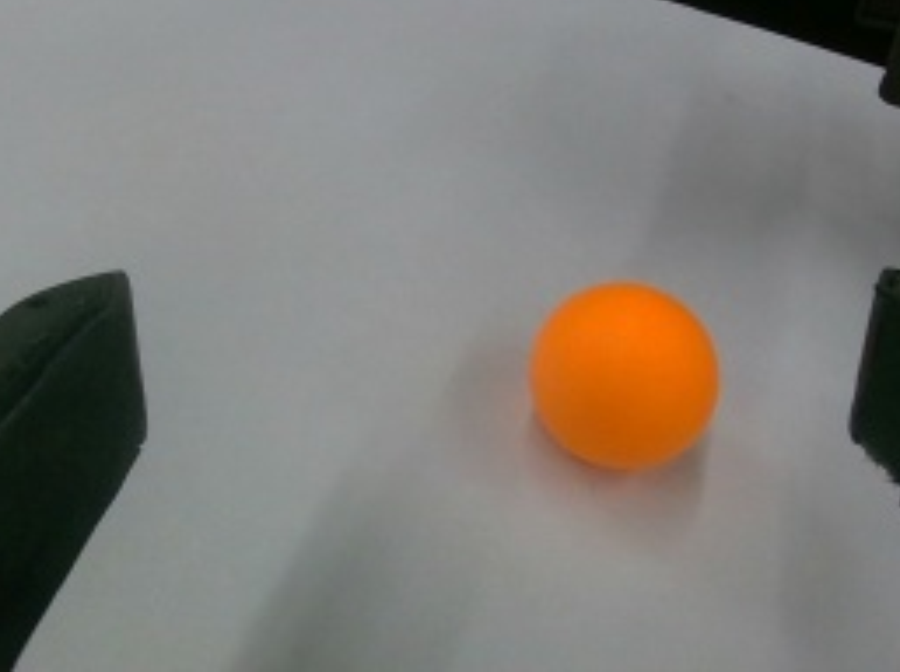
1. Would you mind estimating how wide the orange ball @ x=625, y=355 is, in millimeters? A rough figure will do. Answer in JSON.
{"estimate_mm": 37}
